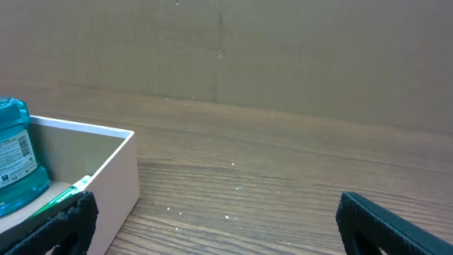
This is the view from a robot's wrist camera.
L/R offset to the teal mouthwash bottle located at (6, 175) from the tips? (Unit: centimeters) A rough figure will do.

Seen from the wrist camera, the teal mouthwash bottle located at (6, 175) is offset from the fingertips by 24 cm left.

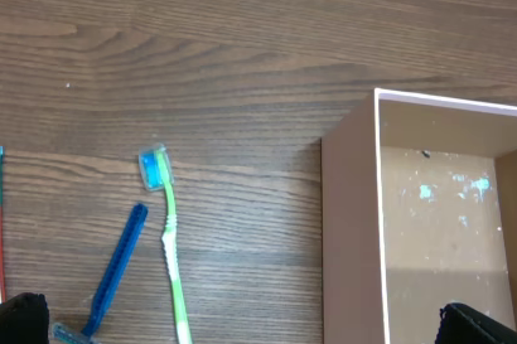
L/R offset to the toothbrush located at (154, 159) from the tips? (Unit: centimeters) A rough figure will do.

Seen from the wrist camera, the toothbrush located at (154, 159) is offset from the fingertips by 7 cm left.

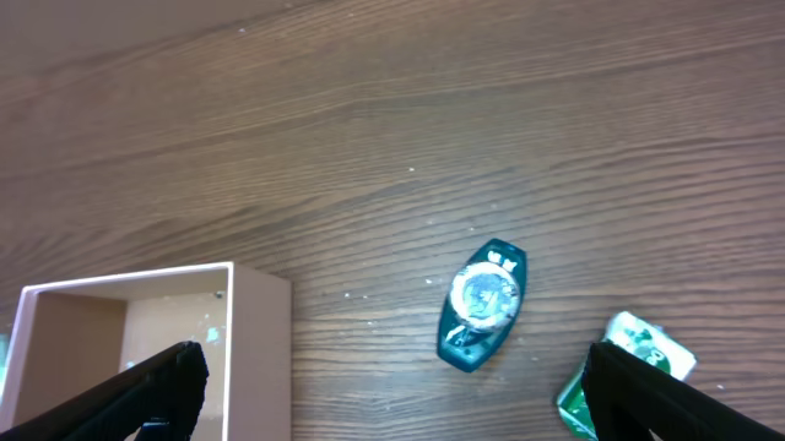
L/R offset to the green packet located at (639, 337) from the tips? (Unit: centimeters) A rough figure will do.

Seen from the wrist camera, the green packet located at (639, 337) is offset from the fingertips by 18 cm right.

